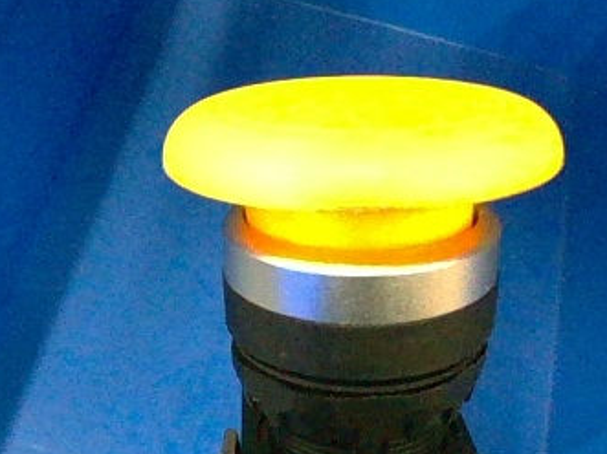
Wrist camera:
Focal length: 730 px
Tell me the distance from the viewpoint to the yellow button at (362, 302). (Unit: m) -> 0.069 m
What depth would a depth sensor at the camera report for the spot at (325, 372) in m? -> 0.071 m
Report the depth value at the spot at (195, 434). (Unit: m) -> 0.355 m
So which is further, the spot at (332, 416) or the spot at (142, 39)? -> the spot at (142, 39)
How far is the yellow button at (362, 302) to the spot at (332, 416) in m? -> 0.013 m
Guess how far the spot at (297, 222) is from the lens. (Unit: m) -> 0.071 m
